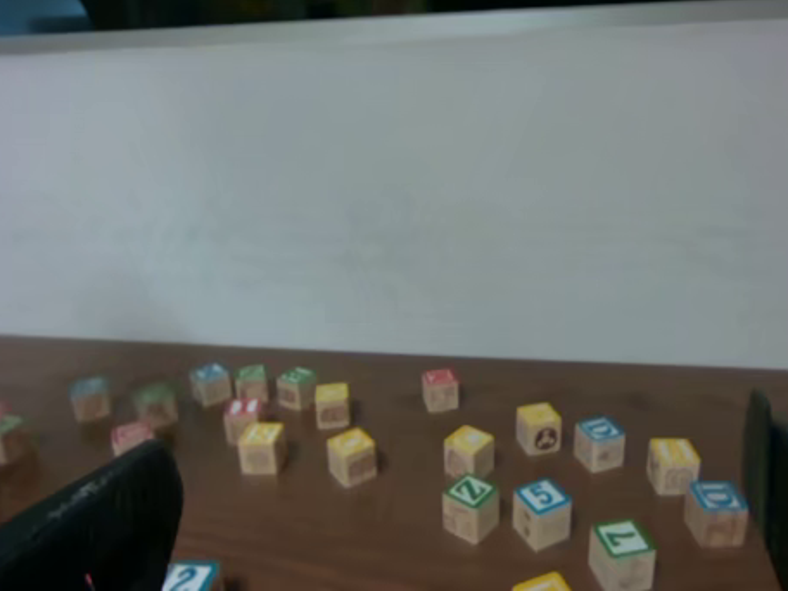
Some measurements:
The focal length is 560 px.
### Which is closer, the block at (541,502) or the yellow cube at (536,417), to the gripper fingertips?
the block

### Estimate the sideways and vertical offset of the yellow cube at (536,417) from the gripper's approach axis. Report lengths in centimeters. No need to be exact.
right by 7 centimetres / down by 24 centimetres

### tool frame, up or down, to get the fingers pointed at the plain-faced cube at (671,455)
down

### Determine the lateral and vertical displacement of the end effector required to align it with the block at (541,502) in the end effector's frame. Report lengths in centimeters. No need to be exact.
right by 6 centimetres / down by 23 centimetres

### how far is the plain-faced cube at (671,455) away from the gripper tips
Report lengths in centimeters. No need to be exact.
~39 centimetres

